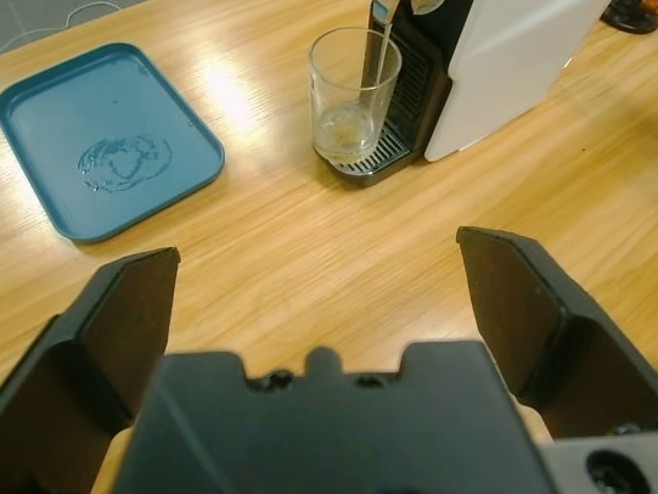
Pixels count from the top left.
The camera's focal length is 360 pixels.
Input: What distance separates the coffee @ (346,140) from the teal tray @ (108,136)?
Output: 25.1 cm
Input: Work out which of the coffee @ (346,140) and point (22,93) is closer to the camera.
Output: the coffee @ (346,140)
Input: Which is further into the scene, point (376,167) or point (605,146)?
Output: point (605,146)
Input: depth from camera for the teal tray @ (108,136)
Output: 37.8 cm
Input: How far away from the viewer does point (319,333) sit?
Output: 29.8 cm
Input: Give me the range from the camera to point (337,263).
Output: 33.0 cm
